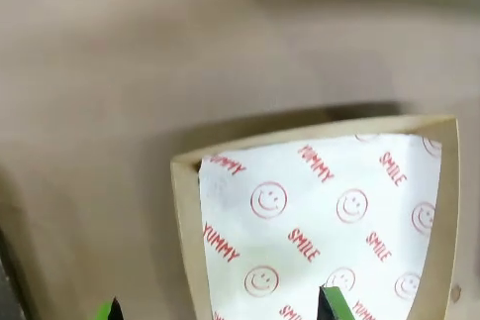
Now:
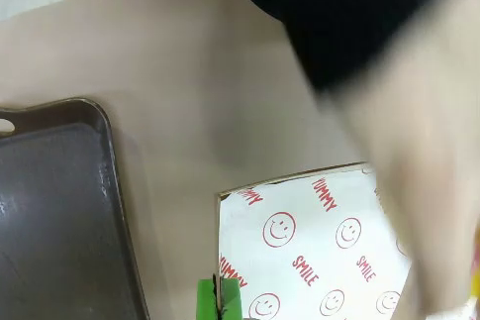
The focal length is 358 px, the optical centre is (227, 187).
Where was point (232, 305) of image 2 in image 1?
moved
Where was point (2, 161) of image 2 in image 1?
out of view
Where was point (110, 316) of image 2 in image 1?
out of view
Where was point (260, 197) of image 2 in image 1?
moved
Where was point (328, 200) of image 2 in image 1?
moved
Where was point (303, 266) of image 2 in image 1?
moved
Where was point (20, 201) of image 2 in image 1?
out of view
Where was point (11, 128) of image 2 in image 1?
out of view
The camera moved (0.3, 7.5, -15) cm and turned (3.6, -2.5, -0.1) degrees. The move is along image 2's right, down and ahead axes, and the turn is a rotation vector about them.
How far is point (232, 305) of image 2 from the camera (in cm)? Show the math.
Same point in image 1: it moved, so can't triangulate
Estimated depth ≈ 12.6 cm
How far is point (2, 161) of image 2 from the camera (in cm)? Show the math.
Same point in image 1: out of view, so can't triangulate
Estimated depth ≈ 30.9 cm
